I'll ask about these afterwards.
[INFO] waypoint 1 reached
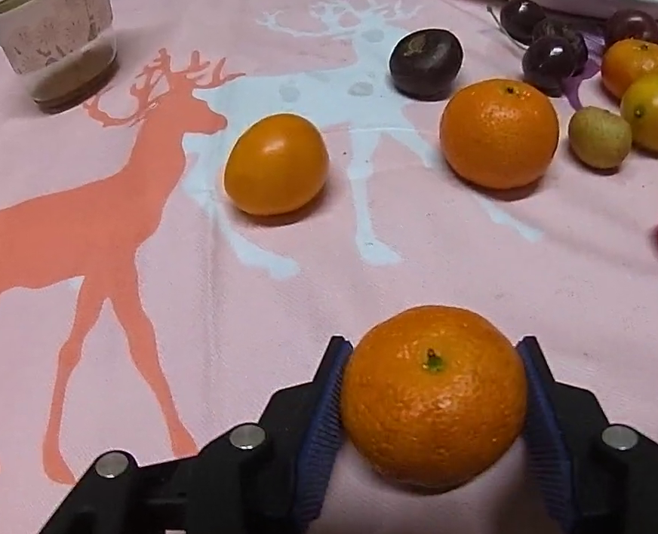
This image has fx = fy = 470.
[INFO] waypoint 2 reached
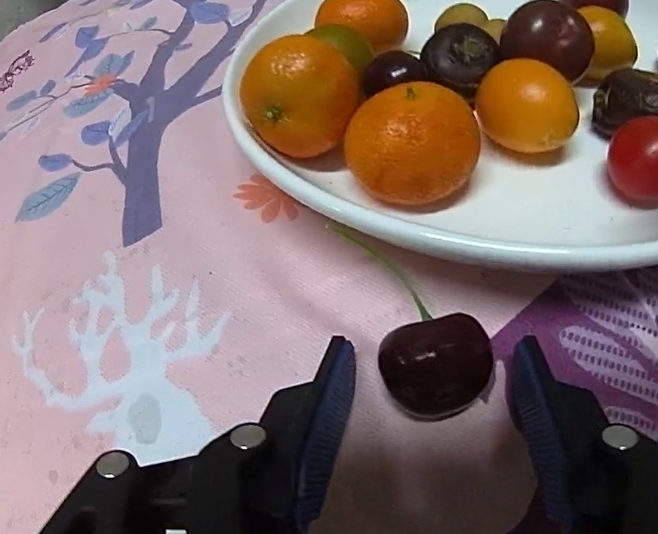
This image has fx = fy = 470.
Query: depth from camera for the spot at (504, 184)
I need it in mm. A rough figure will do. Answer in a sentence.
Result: Looking through the camera, the spot at (504, 184) is about 152 mm away.
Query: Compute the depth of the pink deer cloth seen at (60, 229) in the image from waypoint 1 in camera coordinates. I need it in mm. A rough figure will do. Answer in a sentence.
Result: Looking through the camera, the pink deer cloth seen at (60, 229) in the image from waypoint 1 is about 178 mm away.
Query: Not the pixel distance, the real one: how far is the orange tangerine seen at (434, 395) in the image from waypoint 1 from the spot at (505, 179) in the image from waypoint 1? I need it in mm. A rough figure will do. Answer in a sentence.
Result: In the real scene, the orange tangerine seen at (434, 395) in the image from waypoint 1 and the spot at (505, 179) in the image from waypoint 1 are separated by 96 mm, point to point.
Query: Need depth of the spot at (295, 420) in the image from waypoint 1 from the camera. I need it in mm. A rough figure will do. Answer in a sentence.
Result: By my estimate, the spot at (295, 420) in the image from waypoint 1 is 90 mm from the camera.
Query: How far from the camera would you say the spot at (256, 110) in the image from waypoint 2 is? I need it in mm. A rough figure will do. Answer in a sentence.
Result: The spot at (256, 110) in the image from waypoint 2 sits 148 mm from the camera.
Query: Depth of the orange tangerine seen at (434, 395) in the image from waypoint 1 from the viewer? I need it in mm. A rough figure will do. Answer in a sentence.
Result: By my estimate, the orange tangerine seen at (434, 395) in the image from waypoint 1 is 90 mm from the camera.
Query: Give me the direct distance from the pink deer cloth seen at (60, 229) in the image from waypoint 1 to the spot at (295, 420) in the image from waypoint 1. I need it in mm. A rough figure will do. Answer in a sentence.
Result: distance from the pink deer cloth seen at (60, 229) in the image from waypoint 1 to the spot at (295, 420) in the image from waypoint 1 is roughly 148 mm
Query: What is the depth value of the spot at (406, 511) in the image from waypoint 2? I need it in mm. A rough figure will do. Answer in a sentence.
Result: The camera sees the spot at (406, 511) in the image from waypoint 2 at a depth of 106 mm.
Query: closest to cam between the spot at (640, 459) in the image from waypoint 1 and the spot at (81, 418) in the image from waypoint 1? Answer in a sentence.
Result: Checking the spot at (640, 459) in the image from waypoint 1 against the spot at (81, 418) in the image from waypoint 1, the one with less depth is the spot at (640, 459) in the image from waypoint 1.
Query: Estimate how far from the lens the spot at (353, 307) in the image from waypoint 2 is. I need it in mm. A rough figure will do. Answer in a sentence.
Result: Relative to the camera, the spot at (353, 307) in the image from waypoint 2 sits at a depth of 142 mm.
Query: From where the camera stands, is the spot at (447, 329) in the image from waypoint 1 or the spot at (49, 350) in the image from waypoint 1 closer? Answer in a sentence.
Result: When the spot at (447, 329) in the image from waypoint 1 and the spot at (49, 350) in the image from waypoint 1 are compared by distance to the camera, the closer is the spot at (447, 329) in the image from waypoint 1.
